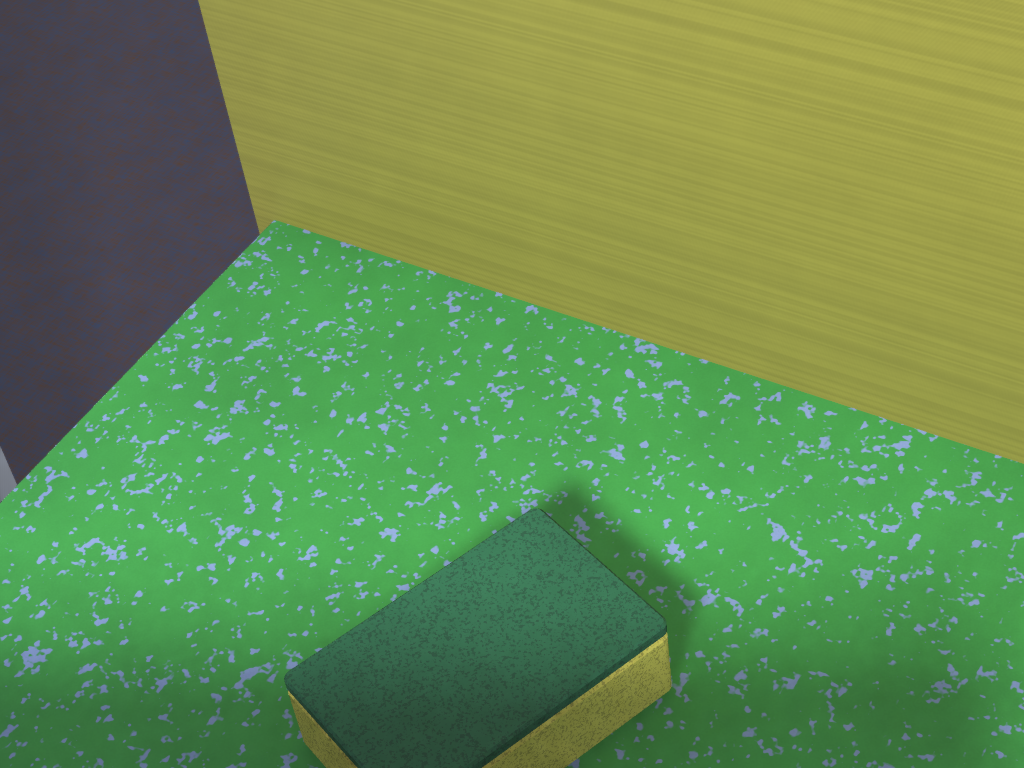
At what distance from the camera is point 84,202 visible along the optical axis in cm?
204.8

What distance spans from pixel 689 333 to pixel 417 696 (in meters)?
0.22

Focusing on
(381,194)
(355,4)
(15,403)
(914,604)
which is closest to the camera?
(914,604)

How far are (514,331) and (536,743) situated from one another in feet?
0.76

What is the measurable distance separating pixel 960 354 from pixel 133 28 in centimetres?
171.9

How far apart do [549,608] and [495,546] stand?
0.04 m

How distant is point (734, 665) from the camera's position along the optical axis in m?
0.69

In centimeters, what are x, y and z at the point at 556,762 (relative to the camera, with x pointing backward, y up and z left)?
(-66.2, -13.1, -1.5)

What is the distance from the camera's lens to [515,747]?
2.100 feet

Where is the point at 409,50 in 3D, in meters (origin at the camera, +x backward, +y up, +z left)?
(-0.772, 0.134, 0.041)

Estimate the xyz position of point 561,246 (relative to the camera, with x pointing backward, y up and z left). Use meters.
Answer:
(-0.804, 0.058, -0.021)

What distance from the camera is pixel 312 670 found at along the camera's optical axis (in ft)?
2.17

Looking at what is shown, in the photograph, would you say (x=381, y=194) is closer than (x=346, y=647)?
No

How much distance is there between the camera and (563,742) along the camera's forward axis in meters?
0.66

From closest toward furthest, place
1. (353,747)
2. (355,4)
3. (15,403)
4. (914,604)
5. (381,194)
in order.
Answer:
(353,747) → (914,604) → (355,4) → (381,194) → (15,403)

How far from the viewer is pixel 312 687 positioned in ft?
2.15

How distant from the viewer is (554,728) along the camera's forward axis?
2.129 feet

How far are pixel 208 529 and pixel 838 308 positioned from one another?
0.26m

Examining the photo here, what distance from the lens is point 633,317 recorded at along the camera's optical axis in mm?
810

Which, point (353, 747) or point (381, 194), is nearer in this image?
point (353, 747)

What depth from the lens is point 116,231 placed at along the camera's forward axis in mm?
2008

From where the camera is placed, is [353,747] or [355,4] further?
[355,4]

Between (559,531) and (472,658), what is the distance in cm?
6.3
